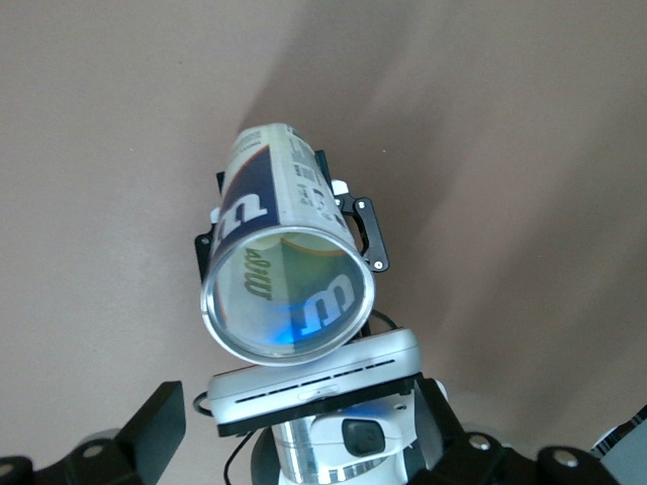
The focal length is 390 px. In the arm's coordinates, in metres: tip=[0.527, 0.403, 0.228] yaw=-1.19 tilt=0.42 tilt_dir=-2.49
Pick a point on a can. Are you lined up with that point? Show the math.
Can: pixel (288, 285)
Spot straight below the gripper: (291, 303)
Gap right in the image ~ -0.001 m
Gap up in the image ~ 0.002 m
Image right, in the arm's axes = (cos(yaw), sin(yaw)) = (cos(-1.19), sin(-1.19)) = (0.372, -0.928)
Image up, in the arm's axes = (-sin(yaw), cos(yaw)) = (0.928, 0.372)
Move = gap right * image right + gap up * image up = -0.001 * (0.372, -0.928) + 0.002 * (0.928, 0.372) = (0.001, 0.002) m
Target = tip + move = (0.527, 0.403) + (0.001, 0.002) = (0.528, 0.405) m
Distance to move = sqrt(0.001**2 + 0.002**2) = 0.002 m
Lined up (within 0.02 m)? 0.002 < 0.02, so yes
